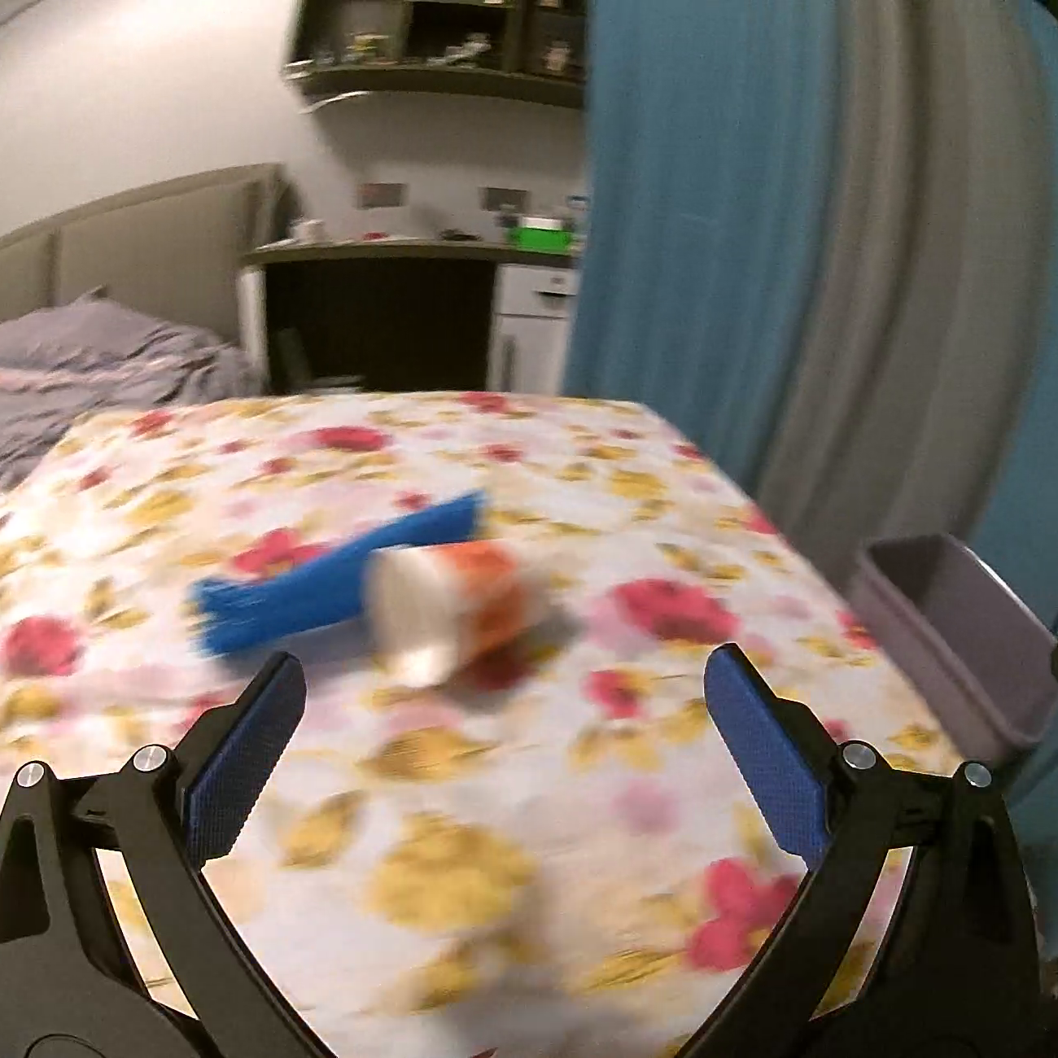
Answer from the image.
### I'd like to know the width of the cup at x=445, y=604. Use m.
About 0.058 metres

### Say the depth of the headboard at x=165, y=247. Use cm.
About 115.7 centimetres

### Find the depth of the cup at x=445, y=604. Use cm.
About 21.5 centimetres

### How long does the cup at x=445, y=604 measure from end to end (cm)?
About 9.7 centimetres

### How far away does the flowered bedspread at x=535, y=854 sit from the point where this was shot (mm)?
About 173 millimetres

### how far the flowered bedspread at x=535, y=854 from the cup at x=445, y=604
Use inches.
About 4.6 inches

